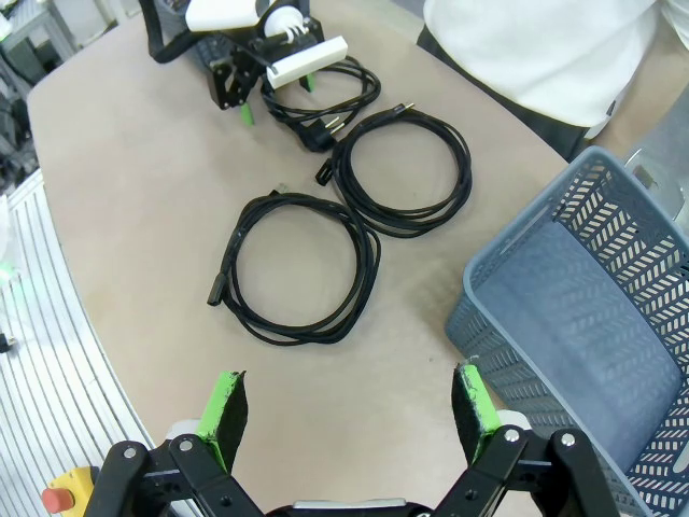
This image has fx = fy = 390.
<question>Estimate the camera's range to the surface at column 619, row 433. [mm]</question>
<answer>320 millimeters</answer>
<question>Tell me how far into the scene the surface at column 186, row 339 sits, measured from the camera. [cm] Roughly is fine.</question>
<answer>38 centimeters</answer>
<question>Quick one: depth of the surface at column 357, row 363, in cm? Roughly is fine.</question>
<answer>37 centimeters</answer>
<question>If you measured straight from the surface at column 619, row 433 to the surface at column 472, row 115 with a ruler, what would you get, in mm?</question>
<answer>436 millimeters</answer>
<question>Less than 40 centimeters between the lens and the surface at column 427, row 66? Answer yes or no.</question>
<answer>No</answer>
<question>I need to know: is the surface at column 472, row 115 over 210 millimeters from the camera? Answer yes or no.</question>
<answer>Yes</answer>
